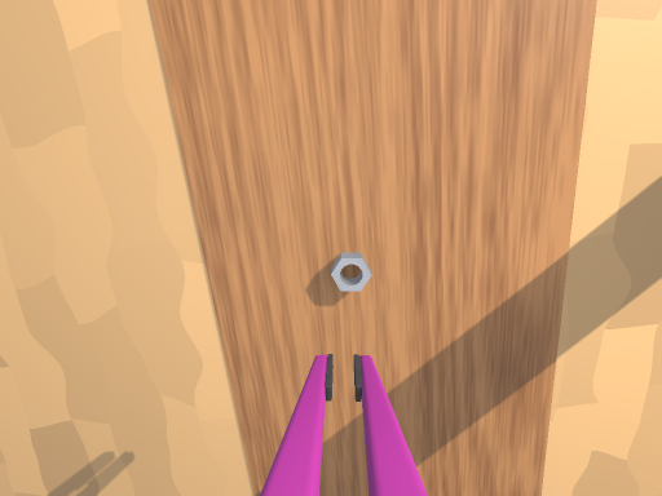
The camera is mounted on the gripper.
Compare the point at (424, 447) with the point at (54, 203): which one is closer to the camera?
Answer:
the point at (54, 203)
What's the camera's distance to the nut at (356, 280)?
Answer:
10.4 inches
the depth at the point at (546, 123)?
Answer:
9.2 inches
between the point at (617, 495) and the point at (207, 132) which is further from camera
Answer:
the point at (617, 495)
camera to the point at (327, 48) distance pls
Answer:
8.8 inches
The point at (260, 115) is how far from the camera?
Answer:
9.3 inches
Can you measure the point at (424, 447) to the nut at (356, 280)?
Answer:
7.0 inches
